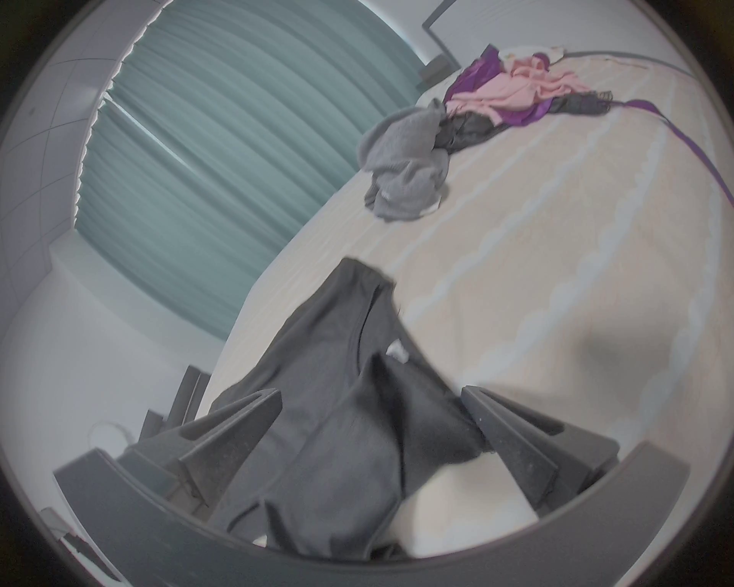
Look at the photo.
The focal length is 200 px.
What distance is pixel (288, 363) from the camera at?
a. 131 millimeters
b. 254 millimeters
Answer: b. 254 millimeters
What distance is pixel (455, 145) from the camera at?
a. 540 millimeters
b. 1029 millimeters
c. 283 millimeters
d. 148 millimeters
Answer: c. 283 millimeters
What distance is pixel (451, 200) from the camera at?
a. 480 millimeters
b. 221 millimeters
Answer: b. 221 millimeters
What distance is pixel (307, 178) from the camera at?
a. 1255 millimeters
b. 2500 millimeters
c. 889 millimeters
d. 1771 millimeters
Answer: a. 1255 millimeters
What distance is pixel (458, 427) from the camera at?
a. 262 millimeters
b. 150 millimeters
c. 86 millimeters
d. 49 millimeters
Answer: c. 86 millimeters
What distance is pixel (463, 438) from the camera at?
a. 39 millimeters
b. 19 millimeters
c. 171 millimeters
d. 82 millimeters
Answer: d. 82 millimeters
